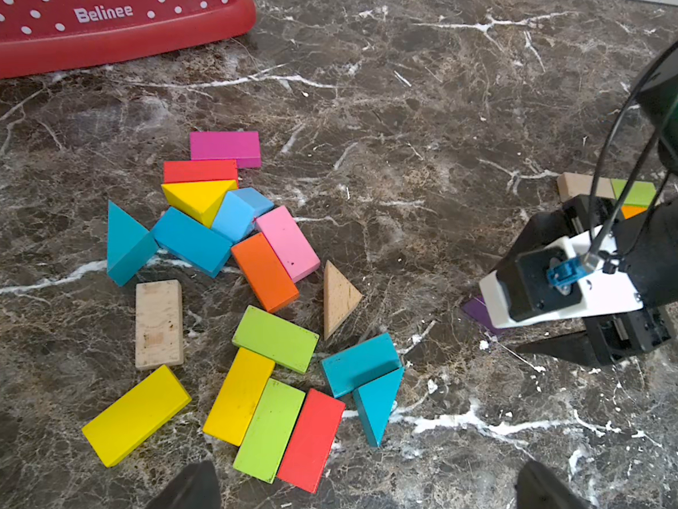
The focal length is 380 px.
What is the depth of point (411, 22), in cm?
48.7
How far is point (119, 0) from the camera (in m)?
0.325
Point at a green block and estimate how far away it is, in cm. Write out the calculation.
Pixel: (258, 460)
Endpoints: (250, 422), (289, 438)
Size in pixels = sqrt((289 - 250)**2 + (438 - 422)**2) = 42 px
True size ~ 2.9 cm
Distance = focal length * true size / size in pixels = 380 * 2.9 / 42 = 26.2 cm
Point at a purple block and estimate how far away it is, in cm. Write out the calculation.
Pixel: (213, 145)
Endpoints: (190, 149), (260, 149)
Size in pixels = 260 - 190 = 70 px
True size ~ 6.0 cm
Distance = focal length * true size / size in pixels = 380 * 6.0 / 70 = 32.6 cm
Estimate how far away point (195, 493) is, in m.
0.084
